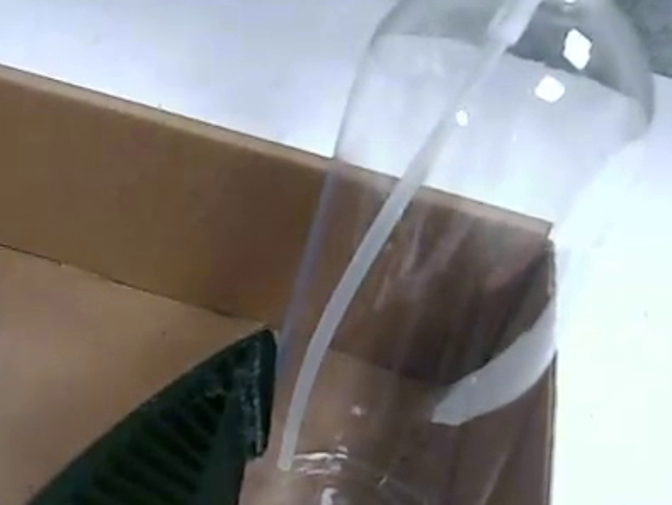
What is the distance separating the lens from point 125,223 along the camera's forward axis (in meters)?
0.181

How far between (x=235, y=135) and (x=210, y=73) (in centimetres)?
10.9

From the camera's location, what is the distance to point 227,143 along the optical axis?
0.158 m

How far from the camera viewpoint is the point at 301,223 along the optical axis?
0.171 m

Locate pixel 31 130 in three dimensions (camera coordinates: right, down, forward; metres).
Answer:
(-0.066, -0.026, 0.168)

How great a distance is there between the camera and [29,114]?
0.164m

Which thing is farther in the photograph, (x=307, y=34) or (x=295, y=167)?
(x=307, y=34)

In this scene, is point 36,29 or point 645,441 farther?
point 36,29

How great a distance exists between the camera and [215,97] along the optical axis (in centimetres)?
25.2

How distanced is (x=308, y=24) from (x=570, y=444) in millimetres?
186

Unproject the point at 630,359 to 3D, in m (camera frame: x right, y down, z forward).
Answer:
(0.076, 0.028, 0.199)

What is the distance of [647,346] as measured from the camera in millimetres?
203

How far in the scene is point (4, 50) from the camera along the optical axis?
0.251 metres

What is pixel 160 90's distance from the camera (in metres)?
0.251

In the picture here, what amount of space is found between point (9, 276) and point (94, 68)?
87 mm

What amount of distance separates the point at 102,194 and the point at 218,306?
0.042 m
